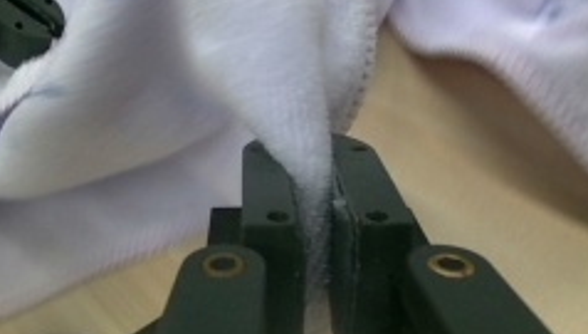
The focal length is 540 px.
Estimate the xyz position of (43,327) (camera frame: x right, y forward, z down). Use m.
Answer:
(-0.078, 0.162, 0.050)

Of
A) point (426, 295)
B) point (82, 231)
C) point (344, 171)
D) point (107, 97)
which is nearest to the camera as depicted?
point (426, 295)

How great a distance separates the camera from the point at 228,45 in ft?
0.34

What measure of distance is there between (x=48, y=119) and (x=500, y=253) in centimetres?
12.9

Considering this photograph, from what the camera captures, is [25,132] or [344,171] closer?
[344,171]

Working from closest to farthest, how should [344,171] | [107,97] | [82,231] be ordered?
[344,171] < [107,97] < [82,231]

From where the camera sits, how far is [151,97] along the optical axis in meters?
0.14

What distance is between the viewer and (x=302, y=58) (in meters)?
0.10

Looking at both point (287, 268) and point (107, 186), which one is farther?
point (107, 186)

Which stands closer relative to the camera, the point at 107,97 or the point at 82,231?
the point at 107,97

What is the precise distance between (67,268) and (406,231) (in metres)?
0.12

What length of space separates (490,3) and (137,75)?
142 millimetres

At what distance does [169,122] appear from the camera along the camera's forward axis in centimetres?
15.4

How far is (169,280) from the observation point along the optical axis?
0.16m

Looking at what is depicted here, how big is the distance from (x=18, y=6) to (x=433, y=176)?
17.3cm

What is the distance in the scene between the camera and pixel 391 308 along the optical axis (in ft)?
0.26

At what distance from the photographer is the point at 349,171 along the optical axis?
9.0 cm

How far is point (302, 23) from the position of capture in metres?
0.10

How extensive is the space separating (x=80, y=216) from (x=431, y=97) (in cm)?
12.6

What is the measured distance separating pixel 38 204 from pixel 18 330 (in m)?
0.04

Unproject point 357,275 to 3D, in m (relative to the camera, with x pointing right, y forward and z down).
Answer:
(0.009, 0.077, 0.015)

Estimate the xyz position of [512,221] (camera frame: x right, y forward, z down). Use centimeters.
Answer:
(6.3, 16.1, 1.6)

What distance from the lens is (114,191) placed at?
0.578 ft
